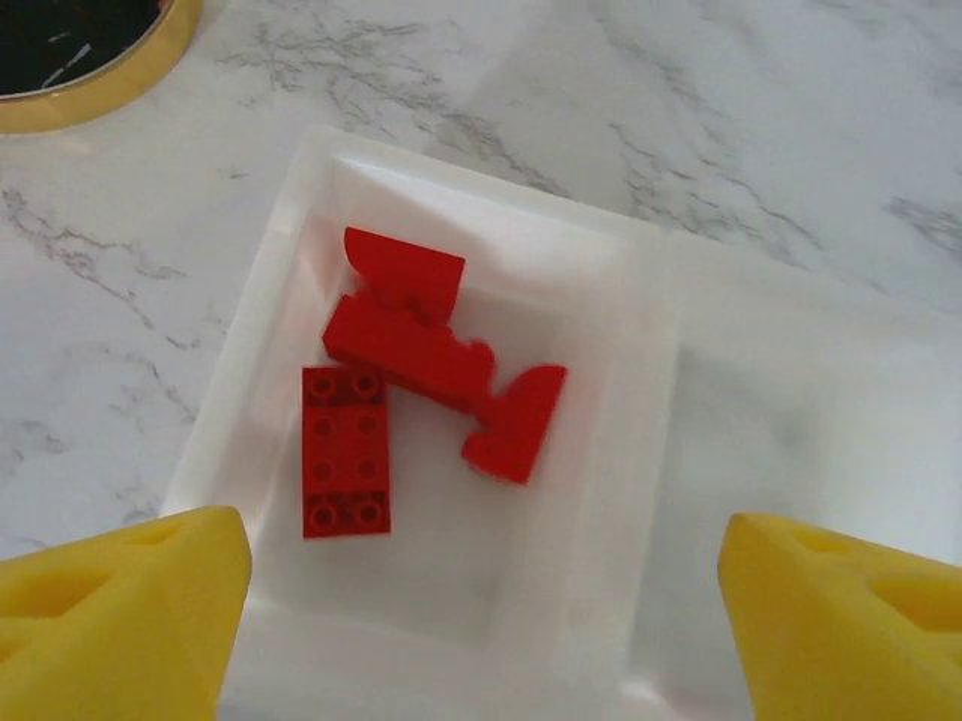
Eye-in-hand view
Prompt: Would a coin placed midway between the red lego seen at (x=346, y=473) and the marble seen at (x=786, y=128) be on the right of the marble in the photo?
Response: No

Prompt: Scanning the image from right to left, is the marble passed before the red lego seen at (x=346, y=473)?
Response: Yes

